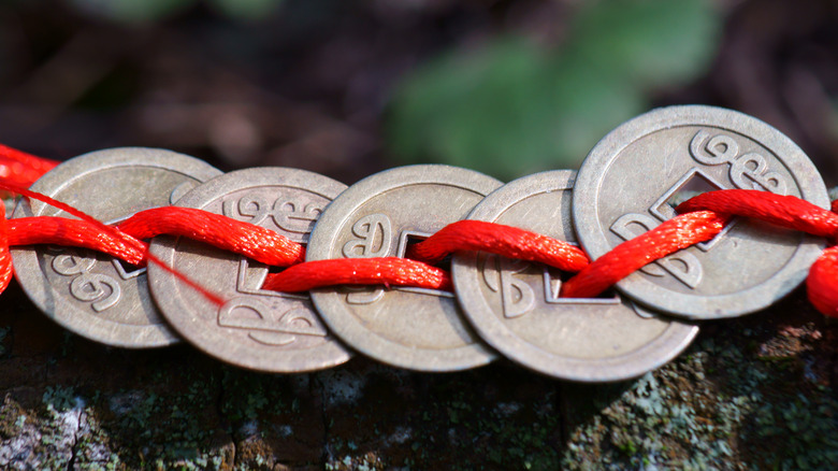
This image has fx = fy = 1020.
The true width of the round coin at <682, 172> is 2.3 centimetres.
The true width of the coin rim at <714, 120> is 2.4 centimetres.
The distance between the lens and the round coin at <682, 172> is 9.7 centimetres.
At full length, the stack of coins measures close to 7.6 centimetres.
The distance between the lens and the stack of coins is 9.9 centimetres.
